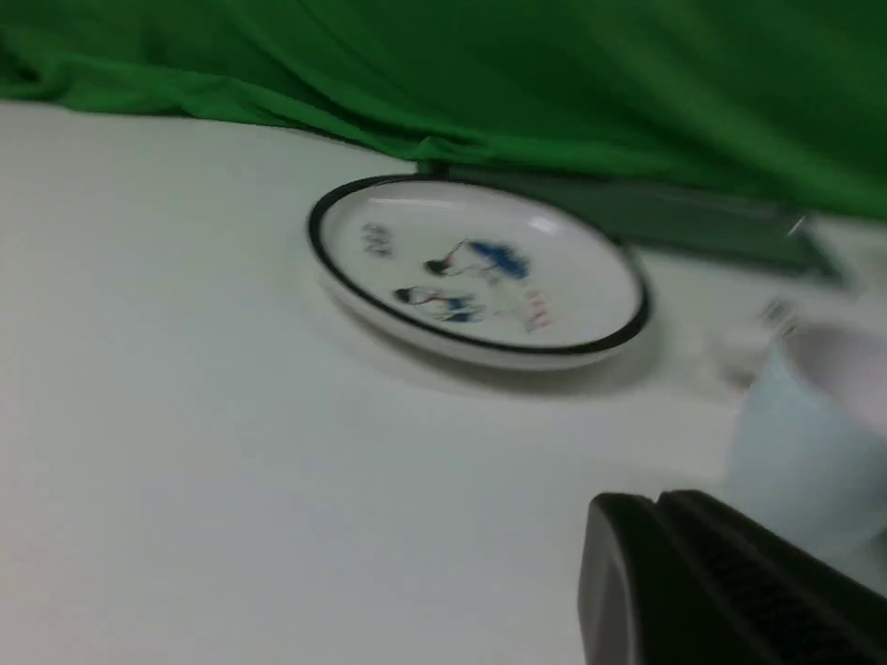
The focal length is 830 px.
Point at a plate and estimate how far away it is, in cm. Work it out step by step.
Location: (475, 271)
Edge pixels: (308, 232), (649, 317)
Span in pixels = sqrt((649 - 308)^2 + (317 - 232)^2) = 351 px
True span ≈ 17.9 cm
Distance from the camera = focal length * true span / span in pixels = 830 * 17.9 / 351 = 42.3 cm
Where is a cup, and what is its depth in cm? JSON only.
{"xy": [824, 460], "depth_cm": 29.3}
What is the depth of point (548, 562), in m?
0.31
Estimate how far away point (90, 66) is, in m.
0.59
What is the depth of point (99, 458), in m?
0.31
